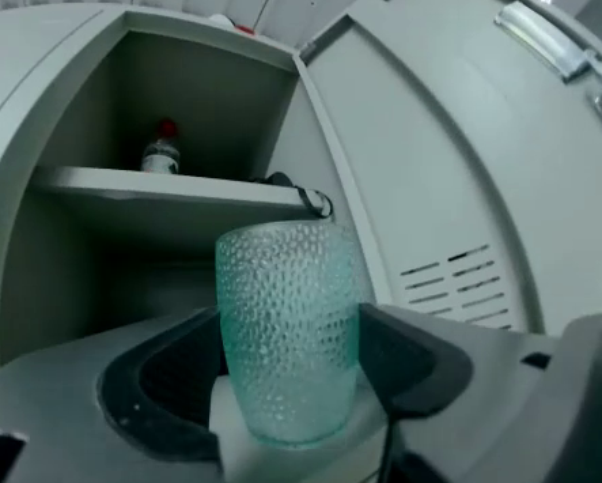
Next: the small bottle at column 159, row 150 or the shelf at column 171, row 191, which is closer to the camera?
the shelf
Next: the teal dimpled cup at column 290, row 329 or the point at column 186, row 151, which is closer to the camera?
the teal dimpled cup at column 290, row 329
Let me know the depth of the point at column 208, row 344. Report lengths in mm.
roughly 77 mm
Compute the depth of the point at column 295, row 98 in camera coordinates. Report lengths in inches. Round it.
roughly 10 in
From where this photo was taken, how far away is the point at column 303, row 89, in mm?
roughly 243 mm
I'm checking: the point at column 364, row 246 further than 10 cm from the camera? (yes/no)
yes
